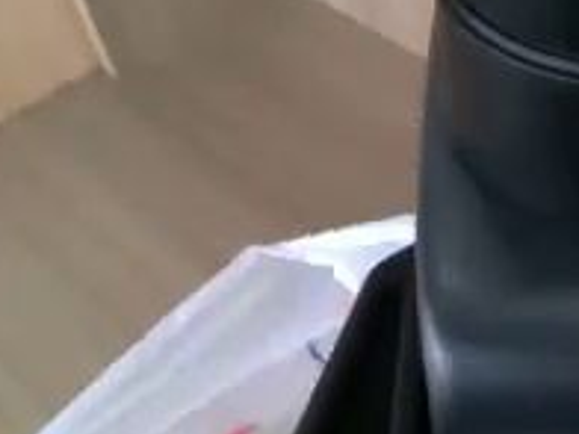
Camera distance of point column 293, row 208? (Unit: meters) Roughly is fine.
Its depth is about 0.57 m.
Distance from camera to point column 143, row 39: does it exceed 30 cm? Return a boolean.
true
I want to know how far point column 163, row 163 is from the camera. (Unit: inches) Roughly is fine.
Point column 163, row 163 sits about 25 in away.
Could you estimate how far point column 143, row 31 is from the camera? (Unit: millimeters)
Maybe 687 mm.
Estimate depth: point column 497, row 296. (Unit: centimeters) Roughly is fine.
Around 8 cm.
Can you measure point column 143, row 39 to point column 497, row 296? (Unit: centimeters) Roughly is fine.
Roughly 63 cm.
